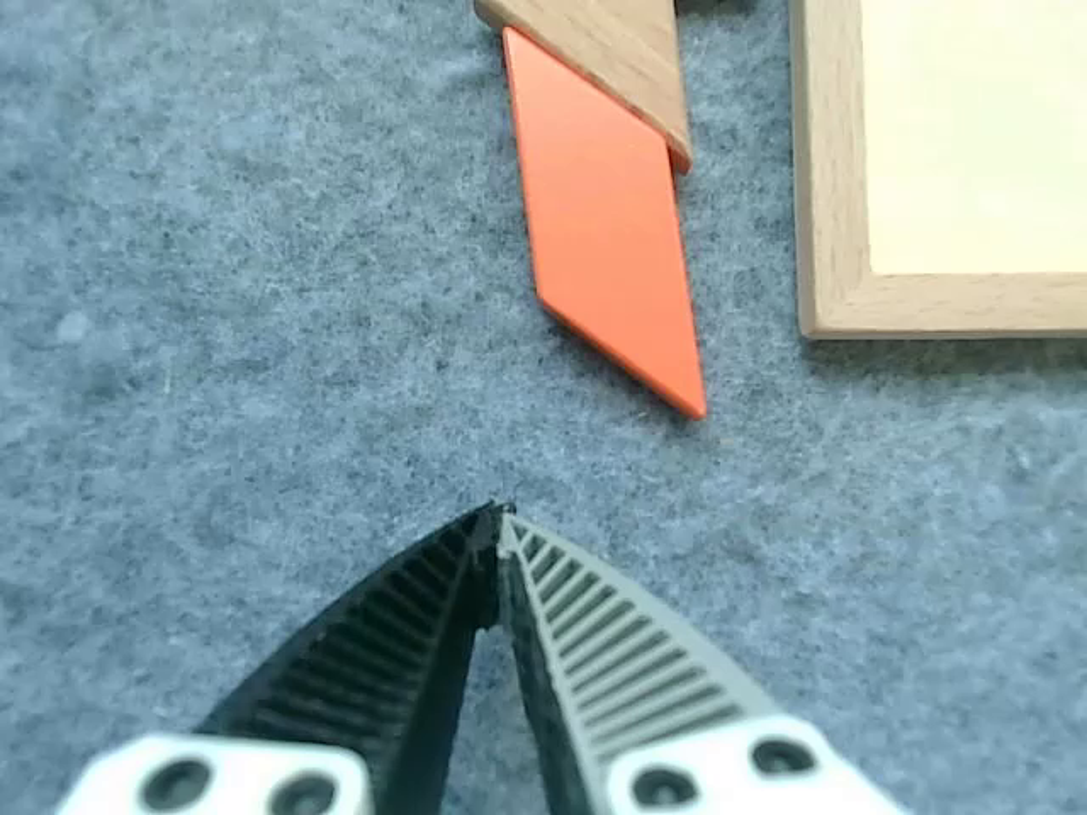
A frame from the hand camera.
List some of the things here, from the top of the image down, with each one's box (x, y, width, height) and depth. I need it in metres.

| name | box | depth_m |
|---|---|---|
| wooden block | [791, 0, 296, 338] | 0.134 |
| wooden block | [476, 0, 217, 173] | 0.131 |
| orange parallelogram block | [503, 27, 204, 391] | 0.128 |

